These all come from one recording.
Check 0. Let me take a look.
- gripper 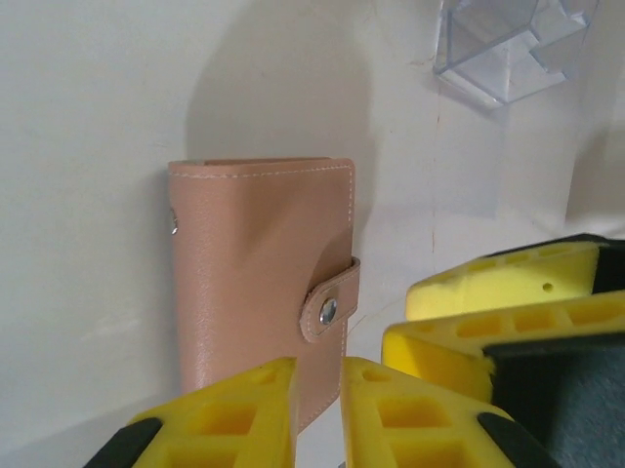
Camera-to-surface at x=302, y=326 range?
Roughly 5.1 inches.
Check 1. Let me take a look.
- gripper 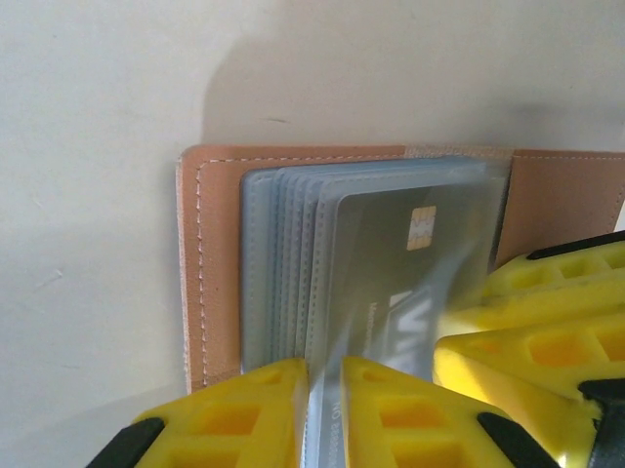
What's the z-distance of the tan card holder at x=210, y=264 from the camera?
Roughly 3.1 inches.
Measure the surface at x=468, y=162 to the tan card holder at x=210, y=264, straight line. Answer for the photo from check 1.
Roughly 2.9 inches.
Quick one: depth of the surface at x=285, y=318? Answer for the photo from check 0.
Roughly 4.9 inches.
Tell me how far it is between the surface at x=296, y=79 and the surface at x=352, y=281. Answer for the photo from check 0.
Roughly 3.1 inches.
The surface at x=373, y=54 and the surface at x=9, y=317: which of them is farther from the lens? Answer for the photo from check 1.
The surface at x=373, y=54.
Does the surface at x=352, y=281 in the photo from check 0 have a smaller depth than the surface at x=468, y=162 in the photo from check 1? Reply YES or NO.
NO.
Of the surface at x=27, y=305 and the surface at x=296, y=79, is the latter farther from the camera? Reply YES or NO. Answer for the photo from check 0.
YES.
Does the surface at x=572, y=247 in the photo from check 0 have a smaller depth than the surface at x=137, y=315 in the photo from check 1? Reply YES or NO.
NO.
